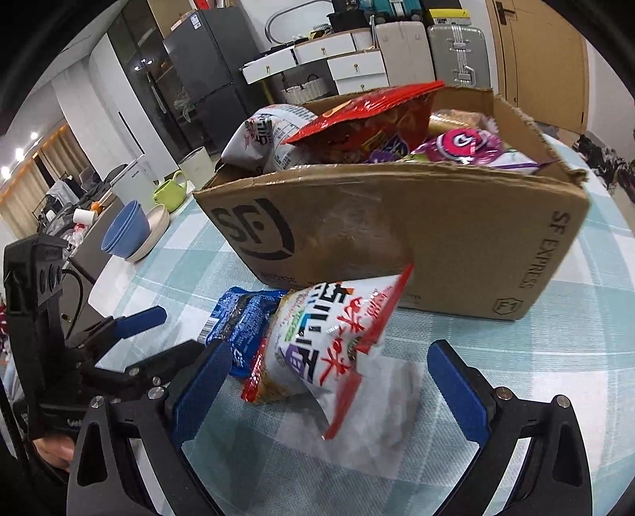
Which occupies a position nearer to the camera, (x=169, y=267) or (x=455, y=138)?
(x=455, y=138)

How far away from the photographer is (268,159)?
163 mm

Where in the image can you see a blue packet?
(242, 329)

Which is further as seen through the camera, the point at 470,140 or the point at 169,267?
the point at 169,267

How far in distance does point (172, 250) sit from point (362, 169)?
390 millimetres

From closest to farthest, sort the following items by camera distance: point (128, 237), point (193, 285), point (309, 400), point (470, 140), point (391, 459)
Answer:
point (470, 140), point (391, 459), point (309, 400), point (193, 285), point (128, 237)

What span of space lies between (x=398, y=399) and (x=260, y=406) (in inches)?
4.21

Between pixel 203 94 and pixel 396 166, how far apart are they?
299.1 cm

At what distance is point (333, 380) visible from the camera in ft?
0.37

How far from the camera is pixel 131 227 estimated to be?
1.665 ft

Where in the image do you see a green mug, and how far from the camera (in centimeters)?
[171, 194], 69.8 centimeters

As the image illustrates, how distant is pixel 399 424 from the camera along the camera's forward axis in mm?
135

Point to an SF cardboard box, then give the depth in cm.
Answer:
(397,237), 11.7 cm

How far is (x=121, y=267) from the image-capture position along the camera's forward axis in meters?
0.62

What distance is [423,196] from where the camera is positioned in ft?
0.30

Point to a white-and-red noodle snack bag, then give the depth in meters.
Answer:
(329, 345), 0.116 meters

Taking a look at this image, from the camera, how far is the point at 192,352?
0.357ft

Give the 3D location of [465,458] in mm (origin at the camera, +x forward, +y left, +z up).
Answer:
(104, -87, -117)

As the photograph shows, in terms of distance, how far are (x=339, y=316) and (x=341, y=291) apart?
1.6cm

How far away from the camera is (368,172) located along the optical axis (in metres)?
0.09

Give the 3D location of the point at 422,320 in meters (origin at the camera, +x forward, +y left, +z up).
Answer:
(0.174, -0.071, -0.034)
